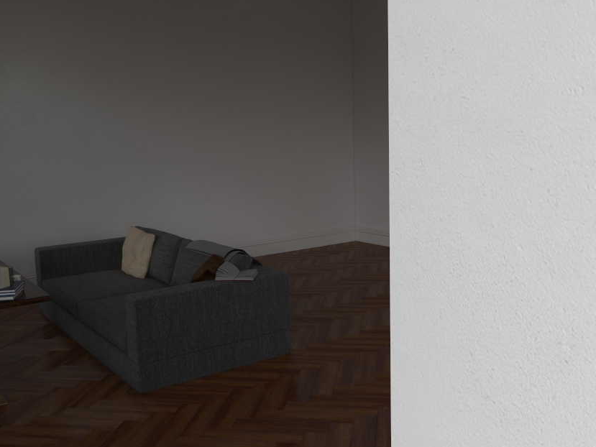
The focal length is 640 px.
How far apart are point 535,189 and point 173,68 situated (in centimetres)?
772

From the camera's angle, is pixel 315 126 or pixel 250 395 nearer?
pixel 250 395

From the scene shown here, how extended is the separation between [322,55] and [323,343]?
5301 millimetres

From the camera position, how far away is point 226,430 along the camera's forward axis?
12.1ft

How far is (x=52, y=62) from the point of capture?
23.2 feet

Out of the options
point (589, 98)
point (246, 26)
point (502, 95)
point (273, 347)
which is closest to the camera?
point (589, 98)

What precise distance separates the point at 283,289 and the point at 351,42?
5718mm

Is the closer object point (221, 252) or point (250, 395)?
point (250, 395)

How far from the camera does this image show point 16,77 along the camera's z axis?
6.88 m

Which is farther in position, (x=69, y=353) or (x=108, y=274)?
(x=108, y=274)

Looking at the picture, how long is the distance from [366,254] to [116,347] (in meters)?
4.81

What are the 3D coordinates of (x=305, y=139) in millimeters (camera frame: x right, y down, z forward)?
(104, -1208, 9201)

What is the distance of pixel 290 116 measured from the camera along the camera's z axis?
9.01m

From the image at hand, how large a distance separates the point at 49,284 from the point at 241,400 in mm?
2767

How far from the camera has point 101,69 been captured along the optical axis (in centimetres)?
740

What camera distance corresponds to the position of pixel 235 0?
833cm

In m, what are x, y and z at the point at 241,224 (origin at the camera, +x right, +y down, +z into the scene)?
(-0.78, 0.02, 8.72)

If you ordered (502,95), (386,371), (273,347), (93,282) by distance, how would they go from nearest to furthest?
1. (502,95)
2. (386,371)
3. (273,347)
4. (93,282)

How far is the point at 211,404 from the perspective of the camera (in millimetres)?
4061

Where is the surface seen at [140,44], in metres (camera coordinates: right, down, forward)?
(-1.89, -2.14, 7.64)

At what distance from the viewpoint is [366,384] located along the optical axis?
14.1ft

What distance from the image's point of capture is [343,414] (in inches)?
152

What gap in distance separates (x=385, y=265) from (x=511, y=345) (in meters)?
7.44
